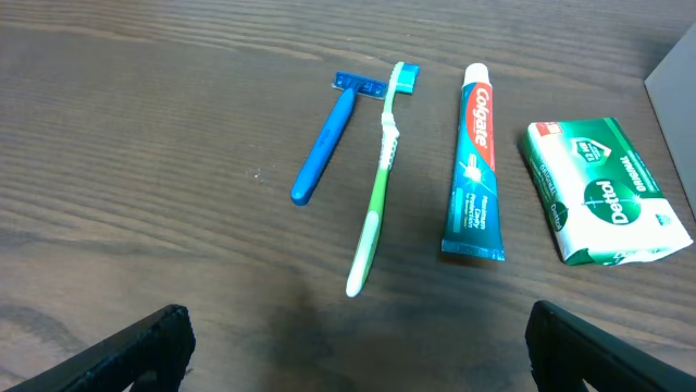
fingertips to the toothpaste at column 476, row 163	6.0 inches
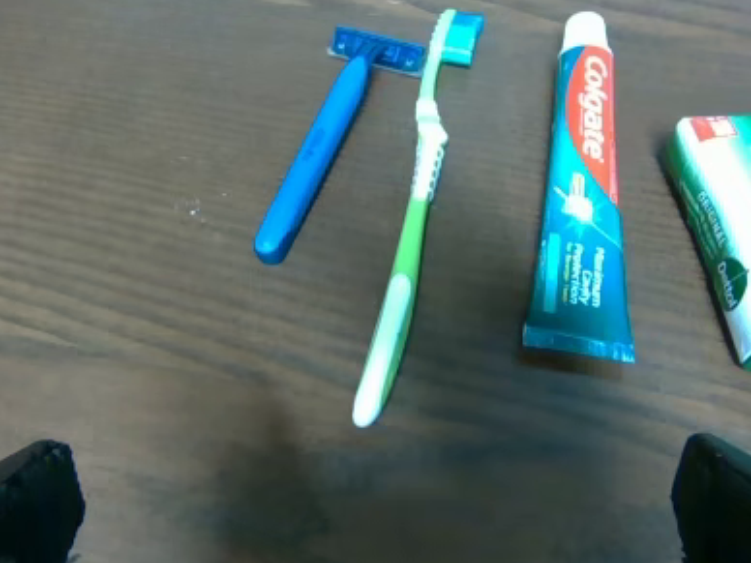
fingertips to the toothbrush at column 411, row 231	5.2 inches
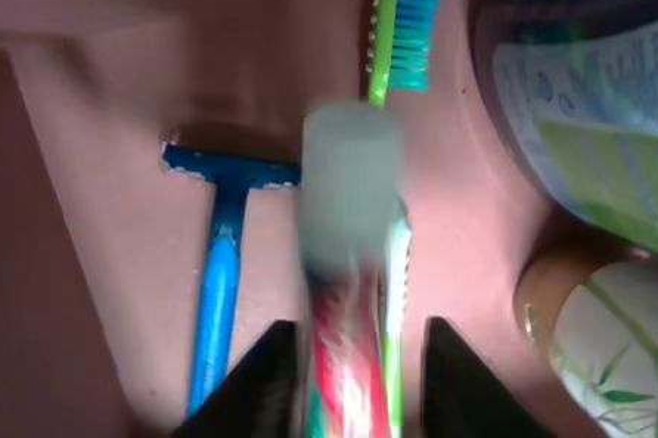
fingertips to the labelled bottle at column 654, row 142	2.7 inches
